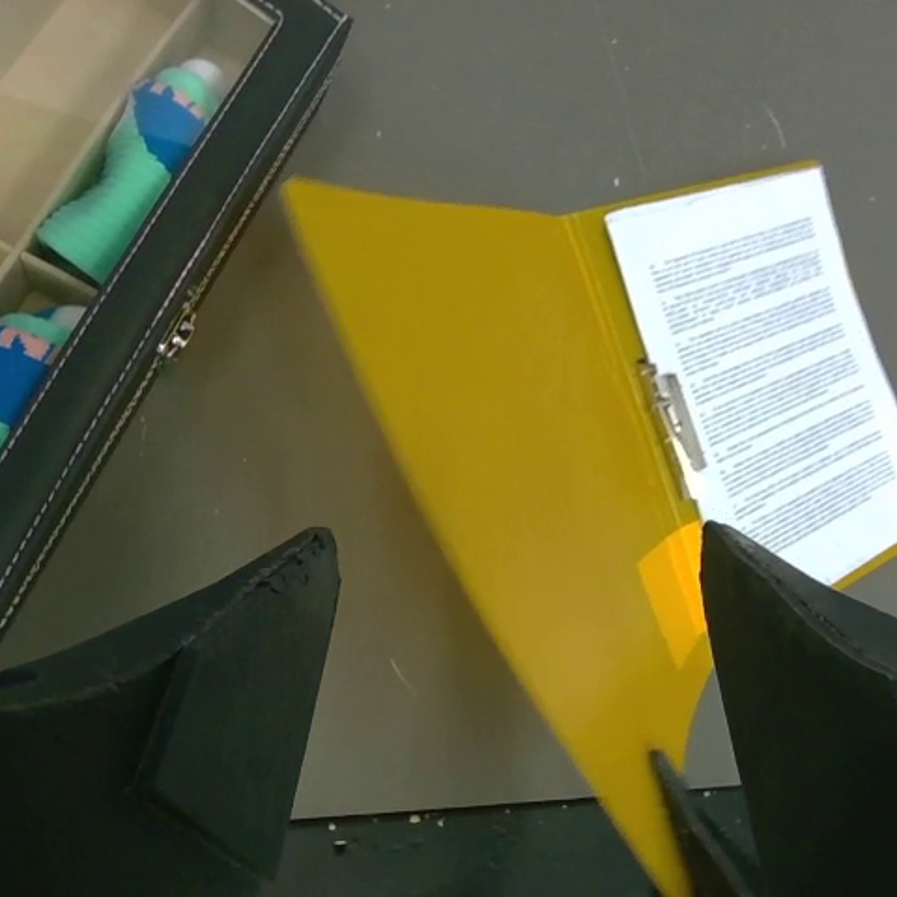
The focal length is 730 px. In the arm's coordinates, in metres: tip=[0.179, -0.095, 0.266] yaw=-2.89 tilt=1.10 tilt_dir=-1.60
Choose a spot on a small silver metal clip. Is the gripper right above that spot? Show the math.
Small silver metal clip: at (669, 413)
Spot straight below the gripper: (284, 558)
Gap right in the image ≈ 0.247 m
Gap up in the image ≈ 0.099 m
Image right, in the arm's axes = (cos(yaw), sin(yaw)) = (cos(-2.89), sin(-2.89)) = (-0.969, -0.249)
Image up, in the arm's axes = (-sin(yaw), cos(yaw)) = (0.249, -0.969)
Move = gap right × image right + gap up × image up = 0.247 × (-0.969, -0.249) + 0.099 × (0.249, -0.969) = (-0.215, -0.157) m
Goal = tip + move = (0.179, -0.095) + (-0.215, -0.157) = (-0.036, -0.252) m
Length of the move = √((-0.215)² + (-0.157)²) = 0.266 m
Lined up (within 0.02 m)? 0.266 ≥ 0.02, so no
